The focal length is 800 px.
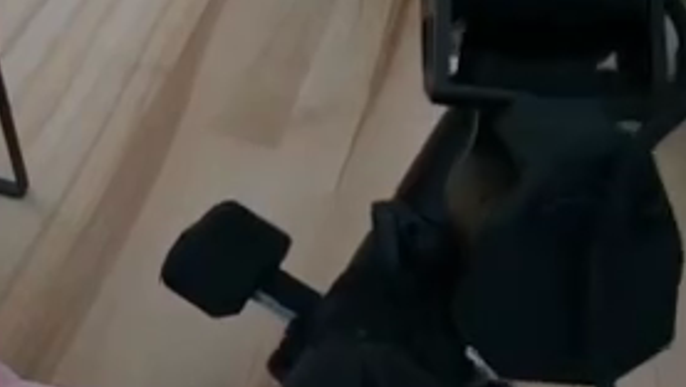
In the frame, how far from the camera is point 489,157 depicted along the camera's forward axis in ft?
0.81

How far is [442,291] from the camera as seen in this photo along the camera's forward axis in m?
0.29

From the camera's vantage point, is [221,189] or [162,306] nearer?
[162,306]

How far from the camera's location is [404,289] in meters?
0.30

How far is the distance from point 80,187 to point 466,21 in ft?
1.03

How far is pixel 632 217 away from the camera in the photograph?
228 mm

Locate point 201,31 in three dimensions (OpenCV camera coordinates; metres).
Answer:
(-0.106, -0.119, 0.597)

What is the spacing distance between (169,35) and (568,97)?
390 mm

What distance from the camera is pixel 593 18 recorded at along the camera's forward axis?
0.28 meters

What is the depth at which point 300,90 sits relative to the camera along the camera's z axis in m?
0.57

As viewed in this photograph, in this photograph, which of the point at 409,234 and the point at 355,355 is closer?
the point at 355,355

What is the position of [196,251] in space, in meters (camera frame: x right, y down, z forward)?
(-0.061, 0.025, 0.330)

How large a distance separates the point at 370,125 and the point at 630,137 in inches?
13.51

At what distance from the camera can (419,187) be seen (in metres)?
0.31

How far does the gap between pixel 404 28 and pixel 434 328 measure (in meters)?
0.38

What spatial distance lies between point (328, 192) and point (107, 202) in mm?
141

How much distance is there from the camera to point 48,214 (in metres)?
0.49

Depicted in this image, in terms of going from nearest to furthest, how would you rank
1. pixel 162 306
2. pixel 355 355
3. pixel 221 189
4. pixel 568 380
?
pixel 355 355
pixel 568 380
pixel 162 306
pixel 221 189

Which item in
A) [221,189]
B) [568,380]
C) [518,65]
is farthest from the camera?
[221,189]

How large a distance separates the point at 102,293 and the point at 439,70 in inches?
10.91

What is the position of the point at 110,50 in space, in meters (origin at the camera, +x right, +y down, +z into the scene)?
(-0.169, -0.102, 0.576)

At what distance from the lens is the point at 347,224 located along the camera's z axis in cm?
50.9

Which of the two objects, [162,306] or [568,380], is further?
[162,306]
